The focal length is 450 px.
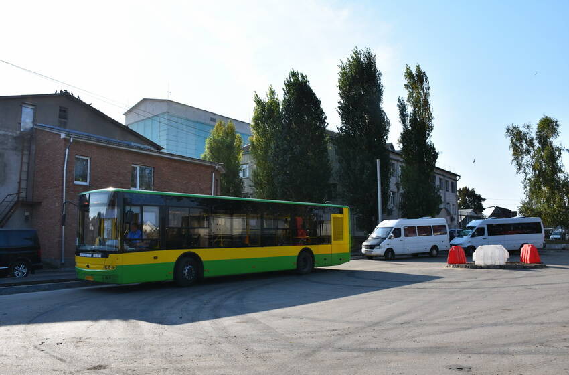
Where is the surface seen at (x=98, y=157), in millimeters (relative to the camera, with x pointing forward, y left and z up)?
(22438, 9348, 1499)

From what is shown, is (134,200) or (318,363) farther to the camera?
(134,200)

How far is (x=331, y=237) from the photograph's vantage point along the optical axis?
18.7 metres

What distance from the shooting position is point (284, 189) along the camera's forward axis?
38562mm

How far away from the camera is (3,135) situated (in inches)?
874

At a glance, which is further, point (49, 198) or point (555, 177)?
point (555, 177)

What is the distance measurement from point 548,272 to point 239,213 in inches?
445

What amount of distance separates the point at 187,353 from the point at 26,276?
546 inches

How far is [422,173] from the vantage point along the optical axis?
4147cm

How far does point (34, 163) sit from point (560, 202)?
43320mm

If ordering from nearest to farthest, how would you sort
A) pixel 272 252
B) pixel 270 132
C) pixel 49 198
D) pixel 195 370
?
pixel 195 370 → pixel 272 252 → pixel 49 198 → pixel 270 132

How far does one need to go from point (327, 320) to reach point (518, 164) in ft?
147

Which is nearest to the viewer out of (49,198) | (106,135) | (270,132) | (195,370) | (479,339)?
(195,370)

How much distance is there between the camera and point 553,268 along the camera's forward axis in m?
18.0

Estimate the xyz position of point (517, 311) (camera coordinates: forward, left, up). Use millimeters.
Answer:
(8641, -4508, -2406)

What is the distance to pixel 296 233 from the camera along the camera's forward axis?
17.3 m

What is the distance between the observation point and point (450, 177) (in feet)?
201

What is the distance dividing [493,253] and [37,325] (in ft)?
54.8

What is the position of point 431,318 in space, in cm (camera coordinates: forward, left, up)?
(822, -271, -241)

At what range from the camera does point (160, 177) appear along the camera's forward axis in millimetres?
25531

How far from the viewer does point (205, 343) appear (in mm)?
6516

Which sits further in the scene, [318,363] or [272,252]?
[272,252]

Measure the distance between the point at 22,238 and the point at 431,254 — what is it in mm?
22848
